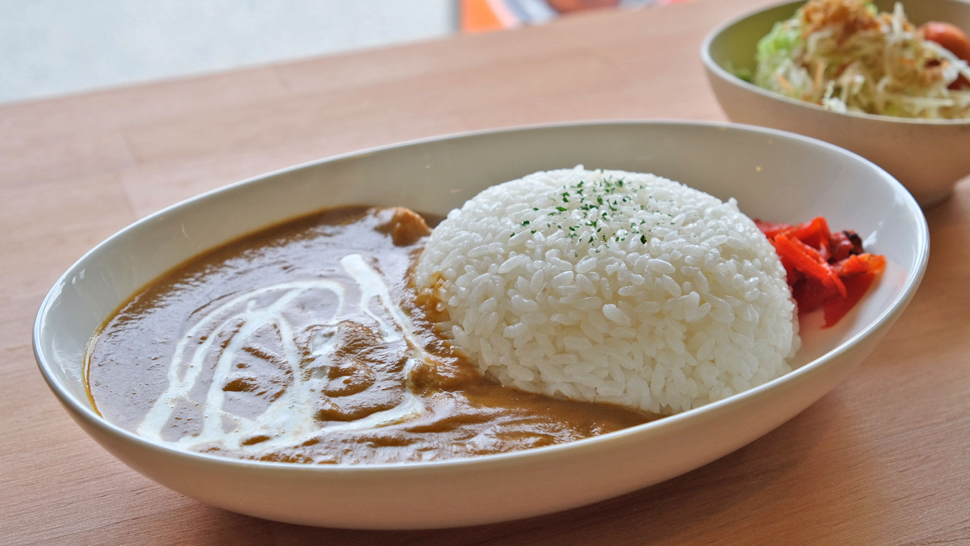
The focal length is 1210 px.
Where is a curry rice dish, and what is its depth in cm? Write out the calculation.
Position in the image: (348, 349)
Endpoints: (91, 349), (789, 349)
Size in pixels = 789 - 91 = 698 px
Actual size ≈ 19.8 cm
Distance from the camera = focal length × actual size / size in pixels = 1210 × 19.8 / 698 = 34.3 cm
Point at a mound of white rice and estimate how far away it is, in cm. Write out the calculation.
Position in the image: (612, 291)
Endpoints: (420, 259), (795, 320)
Size in pixels = √((795 - 420)² + (320 - 259)²) = 380 px
Actual size ≈ 11.1 cm
Distance from the camera = focal length × actual size / size in pixels = 1210 × 11.1 / 380 = 35.3 cm
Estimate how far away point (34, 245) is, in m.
0.455
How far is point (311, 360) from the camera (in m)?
0.345
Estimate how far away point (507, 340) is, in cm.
35.1
